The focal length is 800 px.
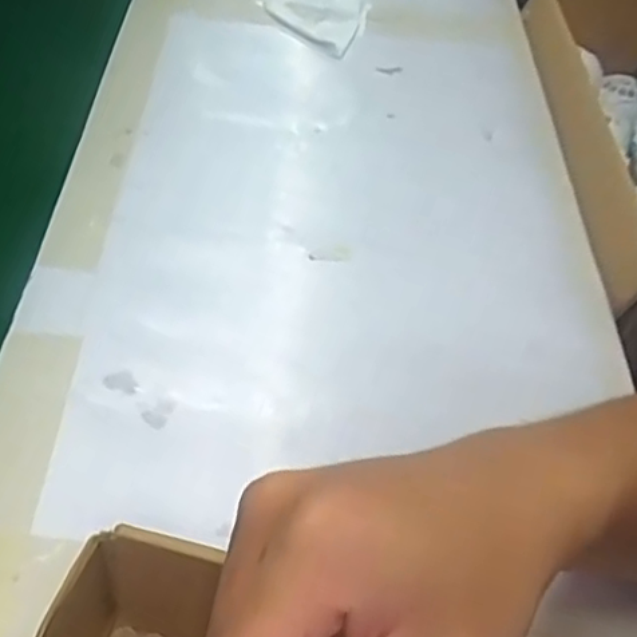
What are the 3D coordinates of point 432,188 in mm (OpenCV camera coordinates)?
(74, -88, 550)

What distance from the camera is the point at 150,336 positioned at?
16.99 inches

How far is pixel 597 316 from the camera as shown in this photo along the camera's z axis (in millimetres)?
482

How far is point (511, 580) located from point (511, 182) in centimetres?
38.1

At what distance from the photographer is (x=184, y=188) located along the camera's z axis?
514 millimetres

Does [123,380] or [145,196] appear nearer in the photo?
[123,380]

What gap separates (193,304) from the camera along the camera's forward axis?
0.453 m

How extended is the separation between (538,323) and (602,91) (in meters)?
0.369

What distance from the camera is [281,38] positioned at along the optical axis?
65.0 centimetres

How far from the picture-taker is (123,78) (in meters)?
0.578

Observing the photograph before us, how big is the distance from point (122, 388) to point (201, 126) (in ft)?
0.770

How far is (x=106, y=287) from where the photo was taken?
45.0cm

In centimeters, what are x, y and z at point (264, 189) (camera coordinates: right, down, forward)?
(-3.7, -8.5, 52.5)

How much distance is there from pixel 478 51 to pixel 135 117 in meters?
0.295

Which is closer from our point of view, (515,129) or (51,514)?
(51,514)

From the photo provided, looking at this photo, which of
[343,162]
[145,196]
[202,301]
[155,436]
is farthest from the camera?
[343,162]

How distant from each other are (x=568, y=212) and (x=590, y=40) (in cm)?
26.8

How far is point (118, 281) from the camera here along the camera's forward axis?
1.488ft

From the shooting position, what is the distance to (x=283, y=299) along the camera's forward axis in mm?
466

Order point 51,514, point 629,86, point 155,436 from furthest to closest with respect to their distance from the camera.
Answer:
point 629,86 > point 155,436 > point 51,514

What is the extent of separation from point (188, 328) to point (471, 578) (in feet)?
0.845

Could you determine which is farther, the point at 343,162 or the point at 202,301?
the point at 343,162

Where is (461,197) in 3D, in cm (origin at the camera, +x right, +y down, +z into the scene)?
(9.2, -8.1, 54.5)
